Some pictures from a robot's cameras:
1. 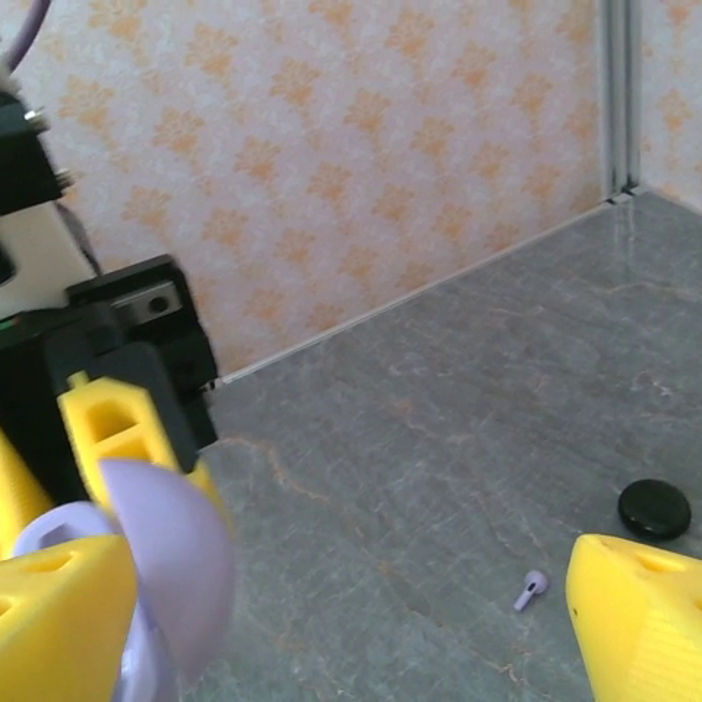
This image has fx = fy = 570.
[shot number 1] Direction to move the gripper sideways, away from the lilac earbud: left.
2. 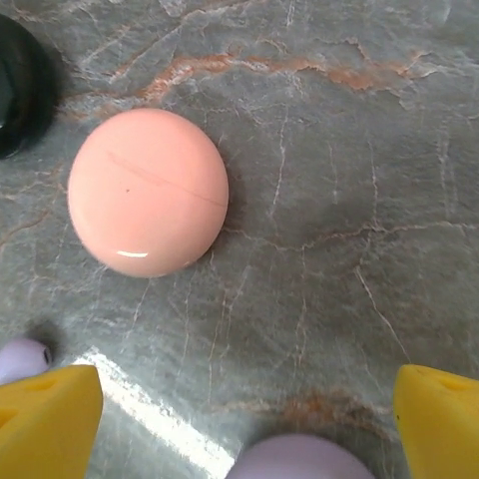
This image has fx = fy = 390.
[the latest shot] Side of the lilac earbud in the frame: left.
